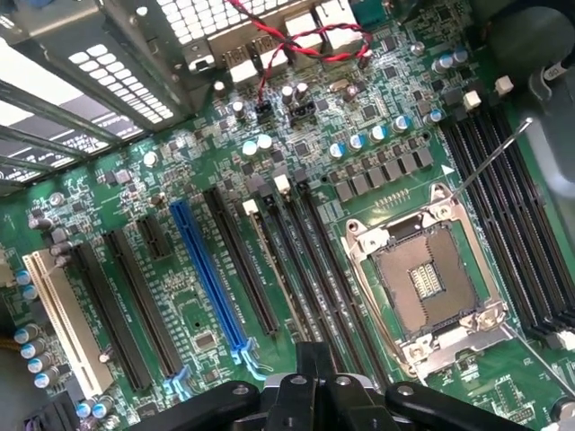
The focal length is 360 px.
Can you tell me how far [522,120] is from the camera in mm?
213

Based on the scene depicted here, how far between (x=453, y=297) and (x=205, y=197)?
0.159 meters

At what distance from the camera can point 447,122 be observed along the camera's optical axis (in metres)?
0.204

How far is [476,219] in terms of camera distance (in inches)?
8.46

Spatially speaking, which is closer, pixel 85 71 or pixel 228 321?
pixel 85 71

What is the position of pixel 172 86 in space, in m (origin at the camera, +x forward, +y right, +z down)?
(0.171, -0.056, -0.065)

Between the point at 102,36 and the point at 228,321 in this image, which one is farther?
the point at 228,321

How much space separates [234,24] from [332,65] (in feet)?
0.214

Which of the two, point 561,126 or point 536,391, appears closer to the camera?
point 561,126

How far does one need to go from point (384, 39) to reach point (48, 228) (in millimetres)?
227

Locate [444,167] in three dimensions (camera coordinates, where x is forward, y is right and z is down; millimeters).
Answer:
(213, 95, -32)

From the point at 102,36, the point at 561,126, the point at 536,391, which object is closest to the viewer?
the point at 102,36

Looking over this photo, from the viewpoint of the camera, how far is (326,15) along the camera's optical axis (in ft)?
0.588

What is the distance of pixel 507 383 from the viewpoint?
21.7 centimetres

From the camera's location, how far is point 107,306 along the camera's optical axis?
0.202 m

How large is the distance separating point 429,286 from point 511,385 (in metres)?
0.082

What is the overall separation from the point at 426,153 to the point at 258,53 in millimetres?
111

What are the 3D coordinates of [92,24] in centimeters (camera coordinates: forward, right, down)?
(10.1, -5.6, -5.6)

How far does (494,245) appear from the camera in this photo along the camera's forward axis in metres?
0.210

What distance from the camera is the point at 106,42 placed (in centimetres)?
11.1

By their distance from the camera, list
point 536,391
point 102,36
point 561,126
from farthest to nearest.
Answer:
point 536,391 > point 561,126 > point 102,36

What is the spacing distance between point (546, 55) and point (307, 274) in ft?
0.568

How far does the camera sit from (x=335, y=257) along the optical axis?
0.207m
